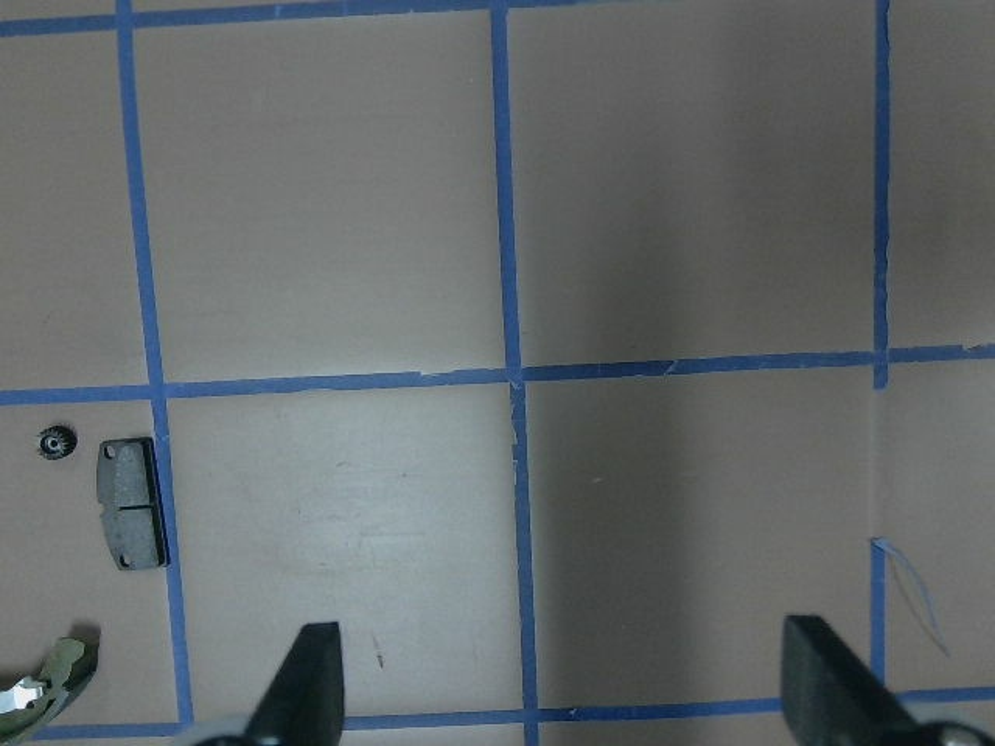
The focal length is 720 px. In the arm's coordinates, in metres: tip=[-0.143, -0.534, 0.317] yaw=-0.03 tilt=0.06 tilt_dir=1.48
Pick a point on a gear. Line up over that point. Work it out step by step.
Gear: at (56, 442)
Where the gripper would land: (522, 437)
Offset right in the image ≈ -0.313 m
Offset up in the image ≈ 0.004 m
Image right, in the arm's axes = (cos(yaw), sin(yaw)) = (cos(-0.03), sin(-0.03)) = (1.000, -0.030)
Image up, in the arm's axes = (-sin(yaw), cos(yaw)) = (0.030, 1.000)
Move = offset right * image right + offset up * image up = -0.313 * (1.000, -0.030) + 0.004 * (0.030, 1.000) = (-0.313, 0.013) m
Goal = tip + move = (-0.143, -0.534) + (-0.313, 0.013) = (-0.456, -0.521) m
Distance to move = sqrt((-0.313)^2 + 0.013^2) = 0.313 m
Lined up to begin with (within 0.02 m)? 0.313 >= 0.02, so no
